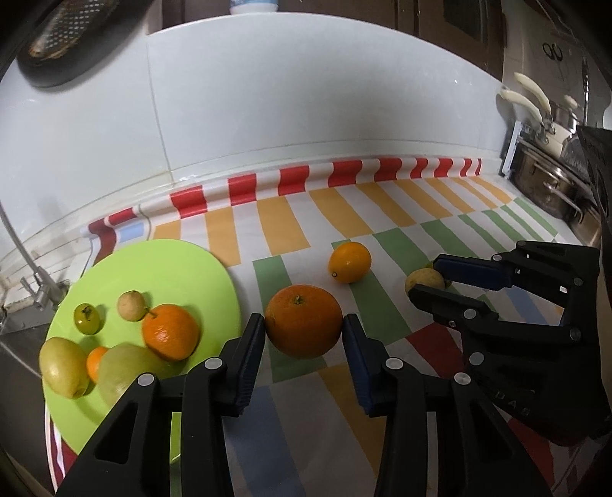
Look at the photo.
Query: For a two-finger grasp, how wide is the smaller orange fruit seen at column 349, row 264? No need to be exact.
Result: 4 centimeters.
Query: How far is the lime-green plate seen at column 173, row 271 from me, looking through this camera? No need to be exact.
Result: 19 centimeters.
